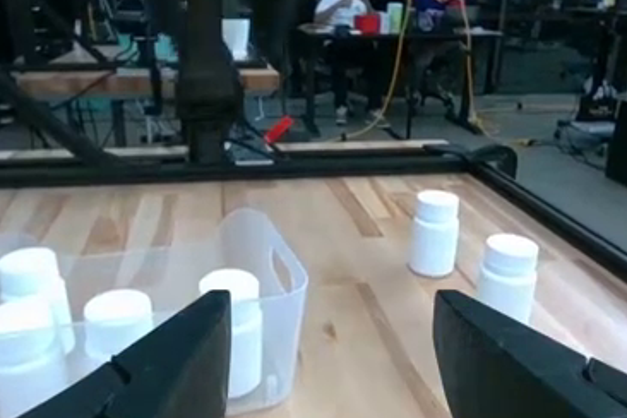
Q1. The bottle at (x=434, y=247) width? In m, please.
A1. roughly 0.039 meters

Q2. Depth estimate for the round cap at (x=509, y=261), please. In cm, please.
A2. 39.2 centimeters or so.

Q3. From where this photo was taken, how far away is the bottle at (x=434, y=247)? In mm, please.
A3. About 498 millimeters.

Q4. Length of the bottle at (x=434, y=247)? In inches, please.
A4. Roughly 3.1 inches.

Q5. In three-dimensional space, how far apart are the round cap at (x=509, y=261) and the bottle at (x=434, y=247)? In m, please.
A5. Around 0.109 meters.

